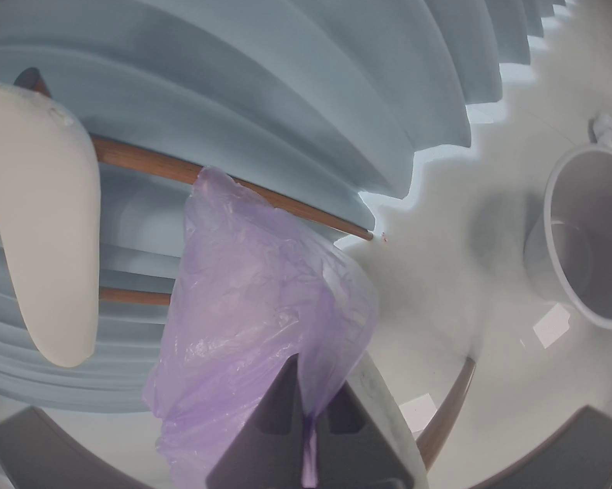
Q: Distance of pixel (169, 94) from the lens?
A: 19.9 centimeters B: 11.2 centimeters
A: A
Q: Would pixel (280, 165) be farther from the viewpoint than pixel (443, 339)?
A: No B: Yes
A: A
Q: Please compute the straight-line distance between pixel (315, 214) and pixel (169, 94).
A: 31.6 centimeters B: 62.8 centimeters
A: A
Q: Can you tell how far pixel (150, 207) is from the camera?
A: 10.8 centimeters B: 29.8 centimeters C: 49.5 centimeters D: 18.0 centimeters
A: B
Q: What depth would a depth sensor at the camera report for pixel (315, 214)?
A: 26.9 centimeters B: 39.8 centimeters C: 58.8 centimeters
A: B
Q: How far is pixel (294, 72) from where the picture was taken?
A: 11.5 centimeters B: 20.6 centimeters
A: B
